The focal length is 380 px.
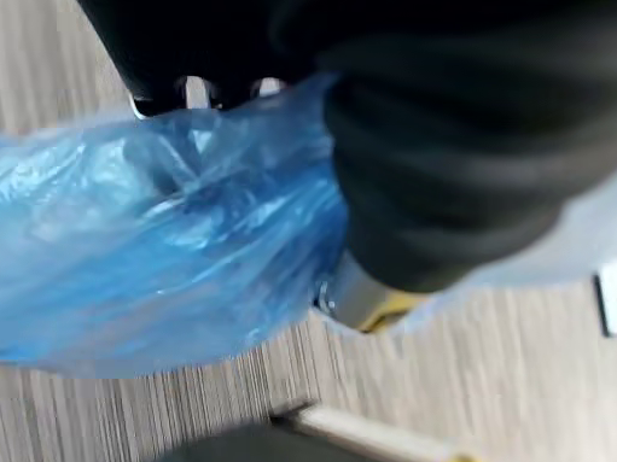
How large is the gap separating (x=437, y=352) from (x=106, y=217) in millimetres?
1143

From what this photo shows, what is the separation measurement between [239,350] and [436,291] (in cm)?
7.5

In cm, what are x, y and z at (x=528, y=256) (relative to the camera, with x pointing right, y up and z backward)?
(5.5, -0.6, -9.7)

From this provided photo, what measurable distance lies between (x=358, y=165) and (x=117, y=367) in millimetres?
110

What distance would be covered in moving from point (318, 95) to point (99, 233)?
2.82 inches

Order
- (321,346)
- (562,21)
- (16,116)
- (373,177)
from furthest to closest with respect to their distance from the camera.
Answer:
(321,346)
(16,116)
(373,177)
(562,21)

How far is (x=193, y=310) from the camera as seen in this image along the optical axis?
0.376 feet

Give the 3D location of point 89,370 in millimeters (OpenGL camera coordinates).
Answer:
(-74, -47, -124)

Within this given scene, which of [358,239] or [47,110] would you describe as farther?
[47,110]

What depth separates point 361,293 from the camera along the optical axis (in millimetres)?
93

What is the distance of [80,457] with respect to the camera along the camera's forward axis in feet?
1.710

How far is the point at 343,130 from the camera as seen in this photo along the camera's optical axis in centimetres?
6.6

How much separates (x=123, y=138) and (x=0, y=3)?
2.123 feet

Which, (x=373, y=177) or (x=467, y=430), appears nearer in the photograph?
(x=373, y=177)

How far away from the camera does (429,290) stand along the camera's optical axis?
8.4cm

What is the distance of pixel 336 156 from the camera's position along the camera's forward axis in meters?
0.075

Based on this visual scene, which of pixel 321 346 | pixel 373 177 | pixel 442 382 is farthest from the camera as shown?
pixel 442 382

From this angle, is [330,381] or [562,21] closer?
[562,21]

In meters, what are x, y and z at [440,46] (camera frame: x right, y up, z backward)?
(0.016, 0.022, -0.047)

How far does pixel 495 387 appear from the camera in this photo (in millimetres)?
1286

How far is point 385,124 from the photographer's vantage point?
0.058 meters

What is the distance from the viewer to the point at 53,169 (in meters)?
0.107
